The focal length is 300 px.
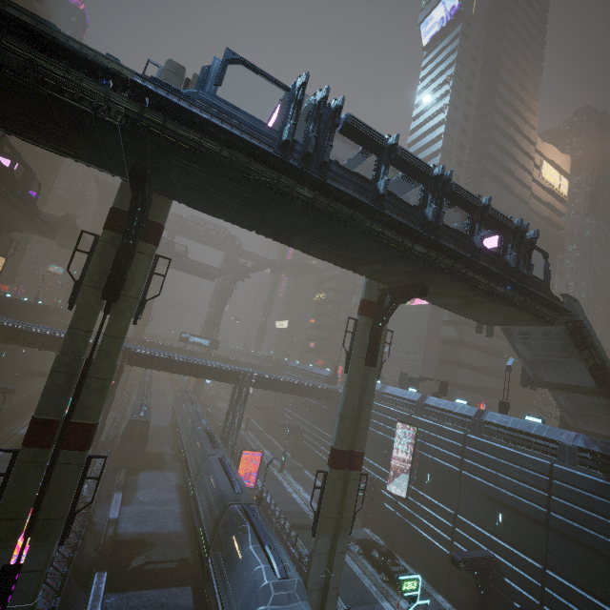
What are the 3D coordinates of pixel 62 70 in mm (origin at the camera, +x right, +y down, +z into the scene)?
(-6543, -6337, 8227)

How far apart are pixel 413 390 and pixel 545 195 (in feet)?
163

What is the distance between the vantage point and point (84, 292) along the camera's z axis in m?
12.7

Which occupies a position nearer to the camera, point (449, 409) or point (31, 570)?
point (31, 570)

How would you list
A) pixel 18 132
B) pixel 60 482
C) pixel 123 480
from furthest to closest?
pixel 123 480
pixel 60 482
pixel 18 132

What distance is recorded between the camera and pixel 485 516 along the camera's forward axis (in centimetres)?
2198

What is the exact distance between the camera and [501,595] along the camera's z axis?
19.7 metres

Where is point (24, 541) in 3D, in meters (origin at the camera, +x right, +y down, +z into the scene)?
(-10.80, 9.11, 11.73)

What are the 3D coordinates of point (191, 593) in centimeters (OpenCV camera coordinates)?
(-723, 1830, 1936)

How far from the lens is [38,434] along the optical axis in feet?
38.4

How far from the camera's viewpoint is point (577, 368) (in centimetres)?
2111

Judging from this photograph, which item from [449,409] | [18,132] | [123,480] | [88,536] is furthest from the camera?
[123,480]

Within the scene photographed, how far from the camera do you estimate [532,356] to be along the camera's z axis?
910 inches

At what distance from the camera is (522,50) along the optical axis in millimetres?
55125

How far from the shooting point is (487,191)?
4775cm

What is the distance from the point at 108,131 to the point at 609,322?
355 ft

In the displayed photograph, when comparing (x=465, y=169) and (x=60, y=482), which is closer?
(x=60, y=482)

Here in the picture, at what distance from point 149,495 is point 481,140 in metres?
67.0

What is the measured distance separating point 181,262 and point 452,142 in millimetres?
56638

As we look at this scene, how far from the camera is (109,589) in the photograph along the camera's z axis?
18.3m

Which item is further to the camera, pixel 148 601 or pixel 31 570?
pixel 148 601

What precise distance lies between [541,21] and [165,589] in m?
100

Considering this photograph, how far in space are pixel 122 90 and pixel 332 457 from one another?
18.6 meters
